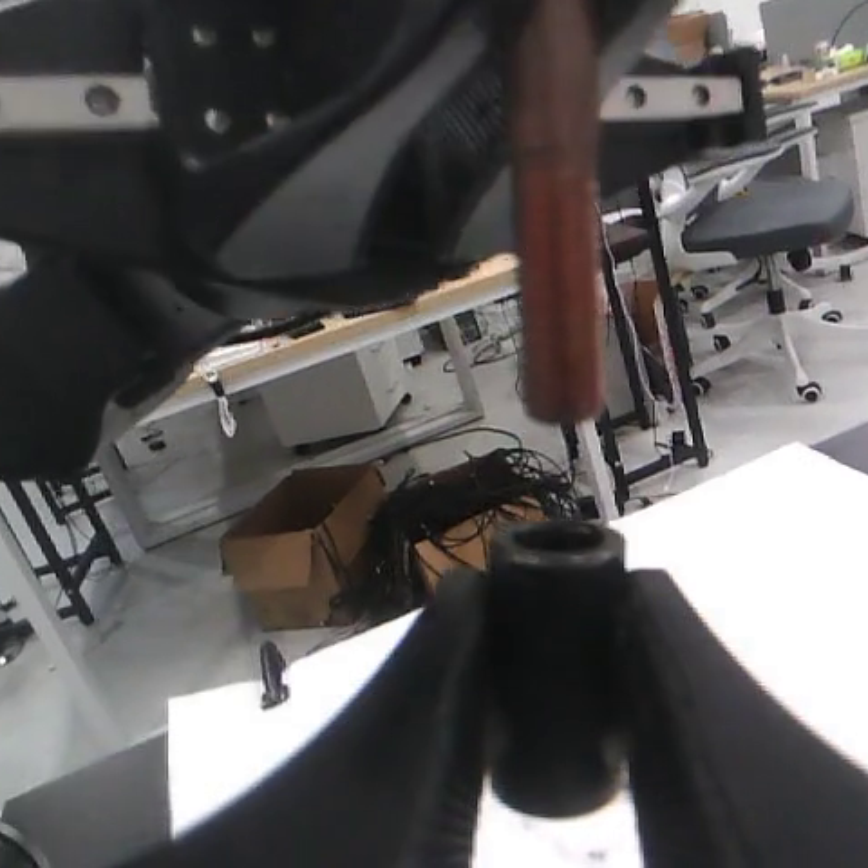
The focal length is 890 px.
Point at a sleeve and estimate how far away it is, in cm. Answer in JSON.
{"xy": [556, 697], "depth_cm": 10.5}
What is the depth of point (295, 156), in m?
0.12
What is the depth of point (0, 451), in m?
0.25
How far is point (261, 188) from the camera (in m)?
0.12
